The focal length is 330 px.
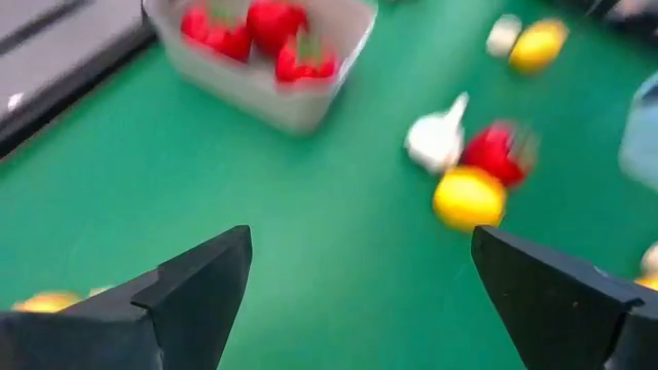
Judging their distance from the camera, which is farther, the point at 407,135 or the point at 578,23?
the point at 578,23

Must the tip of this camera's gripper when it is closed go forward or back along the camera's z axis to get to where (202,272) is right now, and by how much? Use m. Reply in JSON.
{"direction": "back", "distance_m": 0.034}

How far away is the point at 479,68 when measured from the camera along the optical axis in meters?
0.466

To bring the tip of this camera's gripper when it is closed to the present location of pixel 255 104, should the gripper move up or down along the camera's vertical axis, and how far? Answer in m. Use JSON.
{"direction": "up", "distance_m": 0.106}

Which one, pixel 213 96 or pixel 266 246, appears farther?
pixel 213 96

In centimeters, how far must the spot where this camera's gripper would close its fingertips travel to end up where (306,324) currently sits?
20.4

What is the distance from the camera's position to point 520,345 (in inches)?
3.35

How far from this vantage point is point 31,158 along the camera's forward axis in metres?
0.299

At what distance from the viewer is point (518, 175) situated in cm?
32.6

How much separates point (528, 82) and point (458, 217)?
279 mm

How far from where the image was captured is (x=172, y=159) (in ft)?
1.063

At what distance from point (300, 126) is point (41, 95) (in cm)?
24.3

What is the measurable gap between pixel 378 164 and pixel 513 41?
29.7 cm

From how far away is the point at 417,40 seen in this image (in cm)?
46.6

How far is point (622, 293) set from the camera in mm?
63

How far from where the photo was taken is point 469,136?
1.339 ft

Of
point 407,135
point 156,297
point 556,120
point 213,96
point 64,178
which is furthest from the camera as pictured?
point 556,120

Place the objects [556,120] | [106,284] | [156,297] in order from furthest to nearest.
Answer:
[556,120] → [106,284] → [156,297]

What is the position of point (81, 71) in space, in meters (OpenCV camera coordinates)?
(-0.248, -0.116, 0.326)

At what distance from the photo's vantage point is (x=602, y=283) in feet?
0.221

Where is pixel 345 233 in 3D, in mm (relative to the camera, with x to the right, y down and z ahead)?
(14, 44, 326)

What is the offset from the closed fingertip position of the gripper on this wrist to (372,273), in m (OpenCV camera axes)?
(0.028, 0.061, 0.204)

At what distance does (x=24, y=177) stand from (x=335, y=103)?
1.008 feet

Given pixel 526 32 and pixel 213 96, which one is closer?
pixel 213 96

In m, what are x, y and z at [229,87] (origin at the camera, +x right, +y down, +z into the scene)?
(-0.104, -0.102, 0.337)

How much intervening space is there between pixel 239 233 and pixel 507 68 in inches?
19.99

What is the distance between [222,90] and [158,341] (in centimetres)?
32.9
